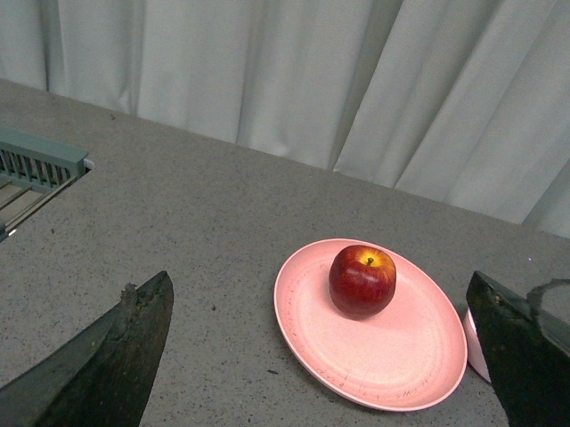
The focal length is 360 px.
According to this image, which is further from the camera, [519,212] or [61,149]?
[519,212]

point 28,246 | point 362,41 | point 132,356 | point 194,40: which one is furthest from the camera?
point 194,40

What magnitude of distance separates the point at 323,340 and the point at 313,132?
403 millimetres

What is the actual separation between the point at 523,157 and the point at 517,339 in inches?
26.57

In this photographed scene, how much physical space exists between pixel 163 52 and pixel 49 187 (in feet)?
1.000

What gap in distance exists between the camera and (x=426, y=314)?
0.443 meters

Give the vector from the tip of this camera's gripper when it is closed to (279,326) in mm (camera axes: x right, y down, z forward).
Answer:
(-16, 101, 293)

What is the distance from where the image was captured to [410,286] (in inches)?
18.57

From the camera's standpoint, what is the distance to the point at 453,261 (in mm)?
559

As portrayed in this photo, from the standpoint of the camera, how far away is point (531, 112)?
0.582 meters

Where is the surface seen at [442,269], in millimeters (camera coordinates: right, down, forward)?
(239, 78, 536)

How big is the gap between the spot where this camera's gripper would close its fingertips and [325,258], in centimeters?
37.9

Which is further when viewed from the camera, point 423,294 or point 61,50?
point 61,50

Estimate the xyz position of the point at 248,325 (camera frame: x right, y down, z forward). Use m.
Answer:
(-0.040, 0.116, 0.388)

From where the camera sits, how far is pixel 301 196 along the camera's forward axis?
609 millimetres

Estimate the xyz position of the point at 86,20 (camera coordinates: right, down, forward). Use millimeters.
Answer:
(-345, -345, 614)

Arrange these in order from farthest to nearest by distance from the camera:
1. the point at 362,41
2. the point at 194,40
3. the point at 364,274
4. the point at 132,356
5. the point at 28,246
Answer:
the point at 194,40
the point at 362,41
the point at 28,246
the point at 364,274
the point at 132,356

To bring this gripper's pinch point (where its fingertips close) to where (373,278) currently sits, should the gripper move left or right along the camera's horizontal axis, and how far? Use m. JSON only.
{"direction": "right", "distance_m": 0.084}

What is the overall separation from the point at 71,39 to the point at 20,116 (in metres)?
0.165

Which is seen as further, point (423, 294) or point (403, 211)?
point (403, 211)

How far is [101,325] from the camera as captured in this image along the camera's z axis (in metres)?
0.075

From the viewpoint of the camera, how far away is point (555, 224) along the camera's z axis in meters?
0.704

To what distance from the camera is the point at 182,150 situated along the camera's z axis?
2.112ft

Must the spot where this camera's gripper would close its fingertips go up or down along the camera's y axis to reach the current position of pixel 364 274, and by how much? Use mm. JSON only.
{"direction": "down", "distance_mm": 41}

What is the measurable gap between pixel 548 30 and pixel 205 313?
625mm

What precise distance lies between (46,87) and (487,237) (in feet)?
2.979

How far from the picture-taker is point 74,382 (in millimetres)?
62
